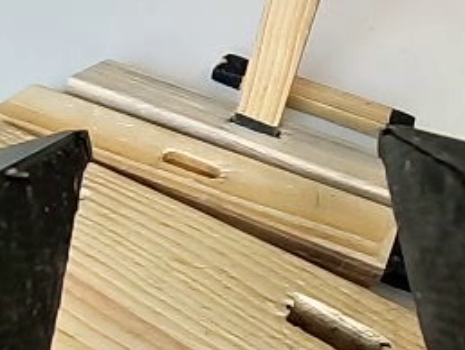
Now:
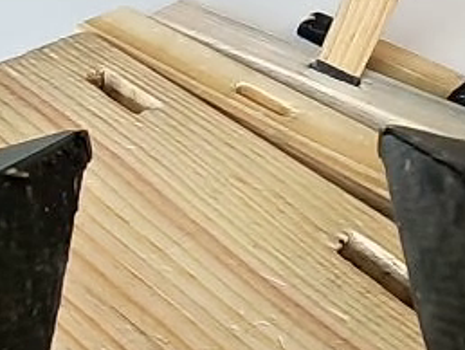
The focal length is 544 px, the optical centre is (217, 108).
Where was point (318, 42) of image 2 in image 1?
[233, 87]
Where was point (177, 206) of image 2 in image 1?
[123, 305]
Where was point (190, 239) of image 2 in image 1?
[141, 340]
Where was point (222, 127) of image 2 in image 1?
[154, 203]
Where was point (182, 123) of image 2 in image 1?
[114, 207]
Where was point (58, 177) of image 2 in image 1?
on the gripper
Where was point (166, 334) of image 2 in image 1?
out of view
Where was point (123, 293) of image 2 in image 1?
out of view
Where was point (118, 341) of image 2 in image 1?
out of view
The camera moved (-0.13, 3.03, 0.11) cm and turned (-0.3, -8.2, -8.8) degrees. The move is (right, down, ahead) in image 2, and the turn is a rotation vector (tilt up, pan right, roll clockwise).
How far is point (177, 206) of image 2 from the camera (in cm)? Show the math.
Same point in image 1: (123, 305)
Lens distortion: small
Without the rotation = (123, 305) rotated by (0.3, 8.2, 8.8) degrees = (173, 288)
Disparity in y = 288 - 206 = 82 px
Pixels from centre = 288 - 108 = 180 px
Depth = (focal length × move down - pixels from centre × move ahead) / disparity = (544 × 3.03 - 180 × 0.11) / 82 = (1648.32 - 19.8) / 82 = 1628.52 / 82 = 19.9 cm
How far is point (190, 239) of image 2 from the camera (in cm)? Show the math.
Same point in image 1: (141, 340)
Lens distortion: small
Without the rotation = (141, 340) rotated by (0.3, 8.2, 8.8) degrees = (185, 325)
Disparity in y = 325 - 239 = 86 px
Pixels from centre = 325 - 108 = 217 px
Depth = (focal length × move down - pixels from centre × move ahead) / disparity = (544 × 3.03 - 217 × 0.11) / 86 = (1648.32 - 23.87) / 86 = 1624.45 / 86 = 18.9 cm
